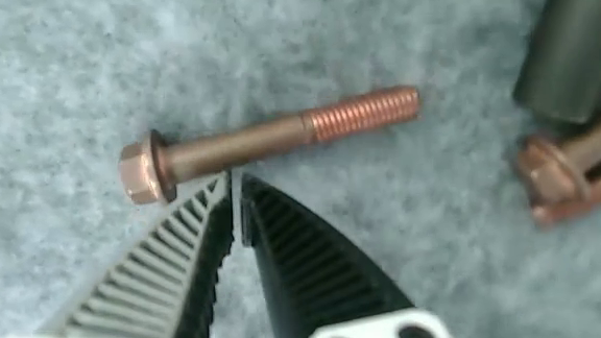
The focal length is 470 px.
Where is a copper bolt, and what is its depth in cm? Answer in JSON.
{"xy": [152, 165], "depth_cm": 11.7}
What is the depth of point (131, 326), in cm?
7.9
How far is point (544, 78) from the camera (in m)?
0.11
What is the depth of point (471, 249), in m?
0.14
